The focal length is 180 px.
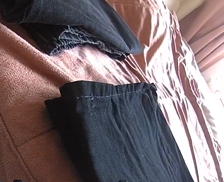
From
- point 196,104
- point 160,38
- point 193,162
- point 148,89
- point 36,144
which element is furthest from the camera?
point 196,104

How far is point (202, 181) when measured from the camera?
488 mm

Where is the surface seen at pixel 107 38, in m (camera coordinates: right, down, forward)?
(-0.003, -0.071, 0.242)

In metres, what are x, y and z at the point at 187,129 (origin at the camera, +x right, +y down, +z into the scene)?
(0.253, 0.108, 0.559)

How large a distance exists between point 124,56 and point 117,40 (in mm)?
96

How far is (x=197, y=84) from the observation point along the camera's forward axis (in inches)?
38.56

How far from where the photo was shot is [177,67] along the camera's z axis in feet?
2.549

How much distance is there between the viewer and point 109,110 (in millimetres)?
181

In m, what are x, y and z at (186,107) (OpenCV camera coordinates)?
(0.284, 0.046, 0.657)

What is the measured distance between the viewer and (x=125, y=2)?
53.1 centimetres

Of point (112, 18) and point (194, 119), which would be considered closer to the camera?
point (112, 18)

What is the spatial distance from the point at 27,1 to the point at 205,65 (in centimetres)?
174.2

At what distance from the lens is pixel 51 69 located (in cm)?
16.0

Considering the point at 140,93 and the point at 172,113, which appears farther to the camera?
the point at 172,113

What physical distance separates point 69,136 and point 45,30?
0.111 meters

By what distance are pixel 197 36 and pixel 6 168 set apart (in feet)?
5.943

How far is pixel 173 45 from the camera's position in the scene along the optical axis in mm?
797

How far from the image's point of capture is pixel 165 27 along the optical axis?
25.92 inches

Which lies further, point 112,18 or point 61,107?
point 112,18

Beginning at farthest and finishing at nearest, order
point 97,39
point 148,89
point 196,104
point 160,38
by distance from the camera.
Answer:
point 196,104, point 160,38, point 148,89, point 97,39

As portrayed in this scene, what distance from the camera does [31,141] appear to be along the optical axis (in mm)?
119

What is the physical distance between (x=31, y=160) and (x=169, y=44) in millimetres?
739

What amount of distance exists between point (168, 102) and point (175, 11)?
1.299 metres
